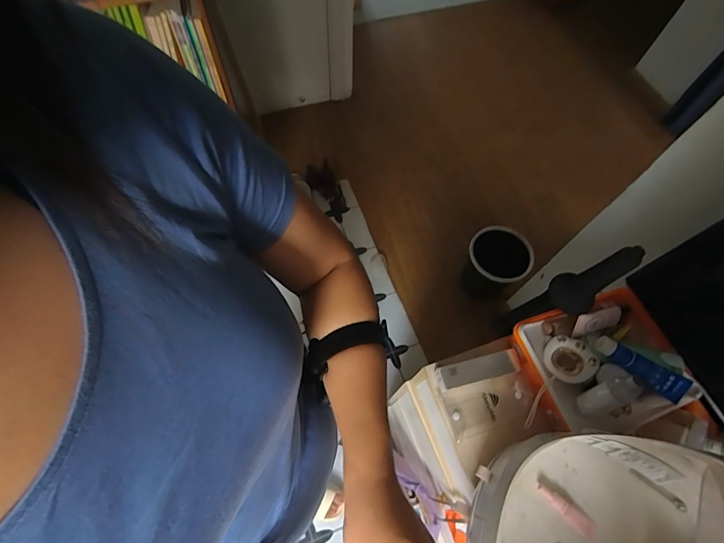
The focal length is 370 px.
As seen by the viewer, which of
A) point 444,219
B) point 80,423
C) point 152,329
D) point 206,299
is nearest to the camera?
point 80,423

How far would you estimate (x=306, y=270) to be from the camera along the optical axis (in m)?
0.35

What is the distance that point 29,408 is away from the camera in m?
0.14

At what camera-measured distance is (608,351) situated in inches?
23.16

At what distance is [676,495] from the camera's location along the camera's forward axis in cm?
48.4

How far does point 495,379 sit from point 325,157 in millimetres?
1577

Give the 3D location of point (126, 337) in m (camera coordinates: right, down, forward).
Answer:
(-0.109, 0.030, 0.169)

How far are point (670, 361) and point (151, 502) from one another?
0.74 m

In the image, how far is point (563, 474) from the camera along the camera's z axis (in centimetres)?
49.6

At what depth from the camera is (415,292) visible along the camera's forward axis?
161.8 centimetres

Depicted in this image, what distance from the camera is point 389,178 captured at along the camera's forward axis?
6.173 feet

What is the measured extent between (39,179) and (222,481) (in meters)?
0.18

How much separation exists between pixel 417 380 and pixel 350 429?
48.5 cm

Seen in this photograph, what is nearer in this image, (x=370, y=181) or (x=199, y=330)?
(x=199, y=330)

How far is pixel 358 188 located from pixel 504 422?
1400mm

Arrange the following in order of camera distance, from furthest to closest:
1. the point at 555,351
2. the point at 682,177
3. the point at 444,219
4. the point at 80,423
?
the point at 444,219, the point at 682,177, the point at 555,351, the point at 80,423

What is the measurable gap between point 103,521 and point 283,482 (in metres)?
0.19

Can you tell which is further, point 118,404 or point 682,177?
point 682,177

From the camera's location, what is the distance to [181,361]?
0.19 m

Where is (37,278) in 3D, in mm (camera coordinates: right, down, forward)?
(-129, 3, 146)

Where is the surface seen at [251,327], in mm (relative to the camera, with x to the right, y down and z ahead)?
(-69, 35, 227)

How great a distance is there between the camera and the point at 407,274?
168.3 centimetres

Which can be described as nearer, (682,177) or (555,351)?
(555,351)
